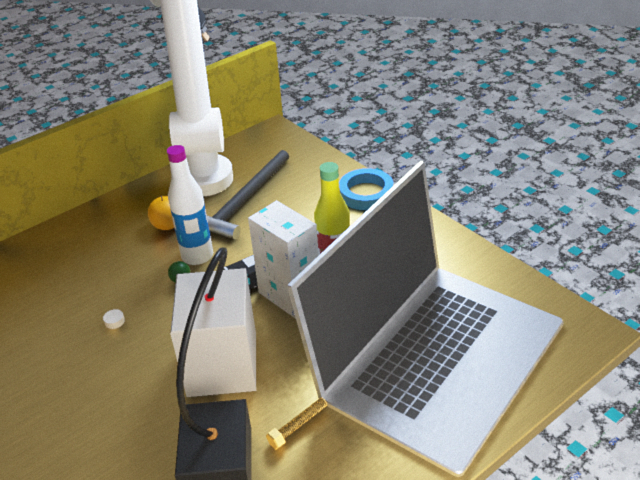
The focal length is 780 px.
1. Quick one: depth of the cap near 113,319? (in feet)
4.3 ft
2. Is it the laptop near 413,334 or the point at 310,295 that's farther from the camera?
the laptop near 413,334
3. State how much farther from the camera the hammer near 242,197 is than the point at 21,390. (in feet)
1.1 ft
4. distance from camera to the point at 478,81? (in feet)
11.3 ft
5. The point at 441,419 is less than 2 ft from camera, true? Reply YES or NO.
NO
6. How much farther than the point at 349,381 is the point at 104,108 from the camera? (in feet)
1.2 ft
7. Need depth of the bottle near 188,210 from the camera. (in feet)
4.5 ft
